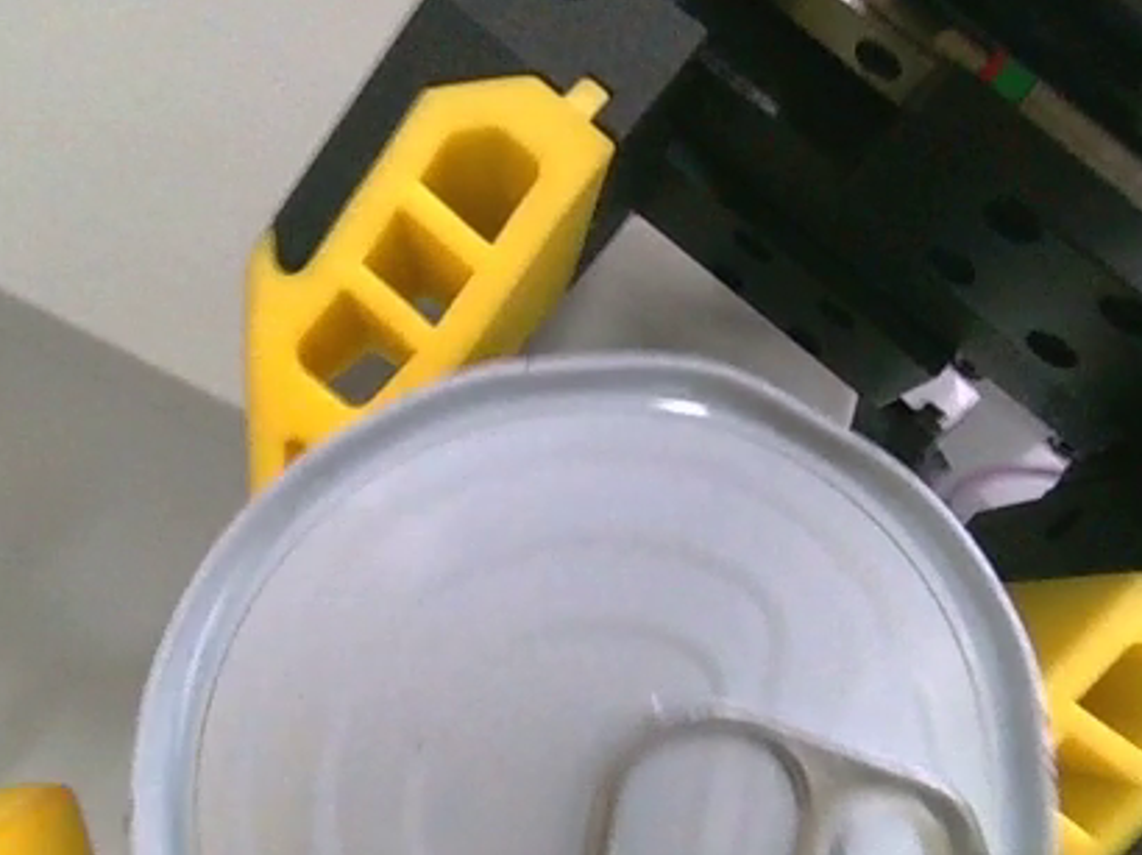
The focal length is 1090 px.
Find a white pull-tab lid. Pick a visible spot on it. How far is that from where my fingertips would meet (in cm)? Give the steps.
Where the fingertips would meet: pixel (626, 830), depth: about 9.4 cm
White pull-tab lid: pixel (597, 739), depth: about 9.3 cm
Ahead = object depth - fingertip depth = 9.3 - 9.4 = -0.1 cm
Right of the fingertips: about -0.3 cm
Down from the fingertips: about -0.8 cm
Total distance = sqrt(ahead^2 + right^2 + down^2) = sqrt((-0.1)^2 + (-0.3)^2 + (-0.8)^2) = 0.9 cm
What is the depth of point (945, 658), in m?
0.089
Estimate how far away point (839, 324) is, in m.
0.160
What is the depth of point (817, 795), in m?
0.090
